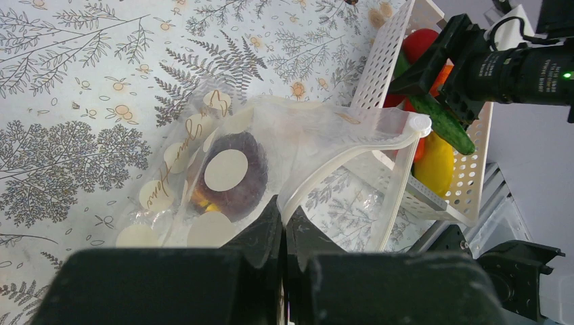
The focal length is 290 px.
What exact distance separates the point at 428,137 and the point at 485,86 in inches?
5.12

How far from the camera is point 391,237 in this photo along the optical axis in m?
0.420

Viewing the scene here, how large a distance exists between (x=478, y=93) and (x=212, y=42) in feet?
1.029

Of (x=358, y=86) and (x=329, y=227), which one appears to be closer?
(x=329, y=227)

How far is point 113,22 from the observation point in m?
0.293

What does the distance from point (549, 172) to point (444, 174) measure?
0.946 feet

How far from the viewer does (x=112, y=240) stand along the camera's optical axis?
25.7 cm

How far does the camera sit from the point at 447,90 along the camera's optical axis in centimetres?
33.4

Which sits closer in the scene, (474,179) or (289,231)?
(289,231)

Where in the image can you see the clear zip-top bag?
[169, 196]

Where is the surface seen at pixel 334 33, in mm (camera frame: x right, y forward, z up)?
(70, 444, 202)

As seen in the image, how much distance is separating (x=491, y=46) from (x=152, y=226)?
1.416 feet

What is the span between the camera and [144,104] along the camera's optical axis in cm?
29.2

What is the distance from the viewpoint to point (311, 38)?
41.9cm

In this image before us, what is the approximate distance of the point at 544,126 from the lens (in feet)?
1.710

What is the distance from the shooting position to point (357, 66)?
0.454 meters

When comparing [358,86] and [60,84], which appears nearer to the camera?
[60,84]

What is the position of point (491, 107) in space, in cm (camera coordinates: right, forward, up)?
(32.2, 45.8, 9.2)

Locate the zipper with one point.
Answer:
(352, 152)
